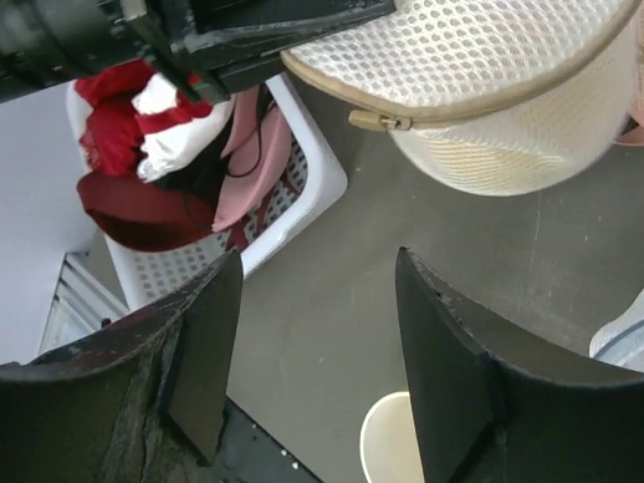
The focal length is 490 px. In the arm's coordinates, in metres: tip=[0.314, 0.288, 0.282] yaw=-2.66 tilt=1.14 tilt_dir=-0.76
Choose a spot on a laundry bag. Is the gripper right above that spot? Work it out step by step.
Laundry bag: pixel (497, 75)
Spot straight below the gripper: (527, 269)
Error right in the picture ≈ 0.041 m (measured in the arm's xy plane; from this camera angle, the point appears left of the landing spot)
Error up in the picture ≈ 0.070 m
Picture right, in the arm's axes = (cos(yaw), sin(yaw)) = (cos(-2.66), sin(-2.66)) = (-0.886, -0.463)
Picture up, in the arm's axes = (-sin(yaw), cos(yaw)) = (0.463, -0.886)
Move = error right · picture right + error up · picture up = 0.041 · (-0.886, -0.463) + 0.070 · (0.463, -0.886) = (-0.004, -0.081) m
New position = tip + move = (0.314, 0.288) + (-0.004, -0.081) = (0.310, 0.207) m
Distance to move = √((-0.004)² + (-0.081)²) = 0.081 m
Lined up (within 0.02 m)? 0.081 ≥ 0.02, so no
